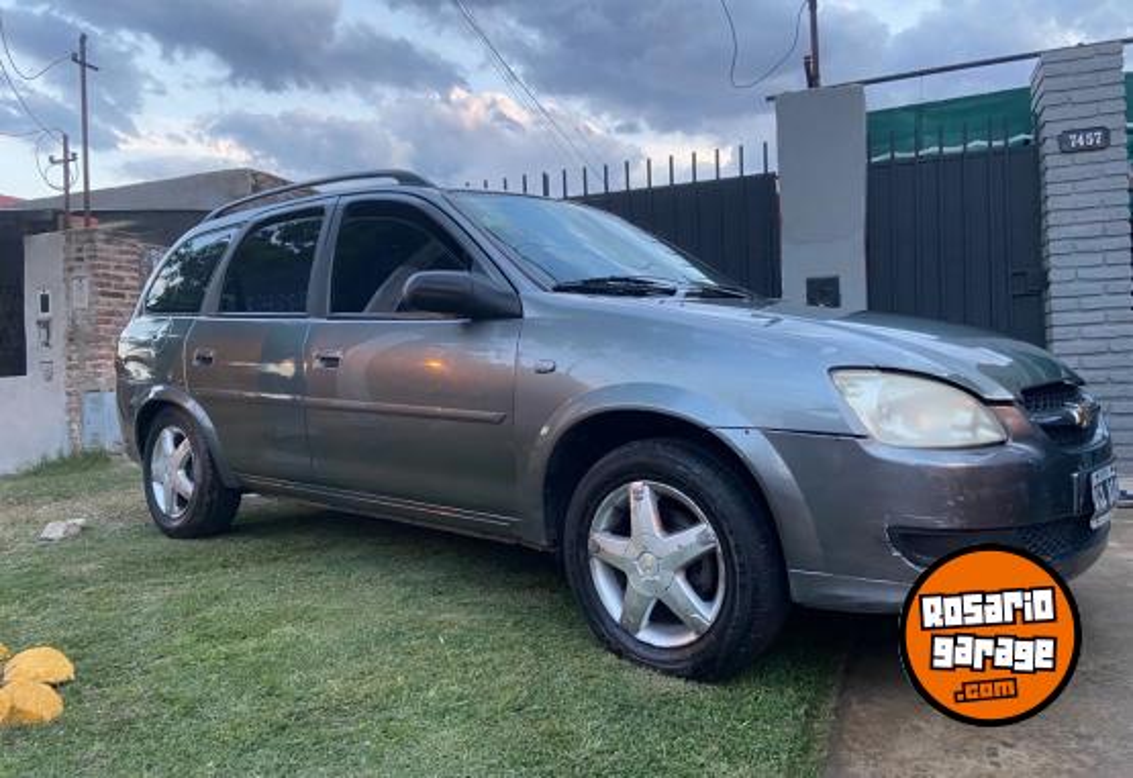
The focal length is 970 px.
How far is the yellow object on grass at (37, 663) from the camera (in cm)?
293.4
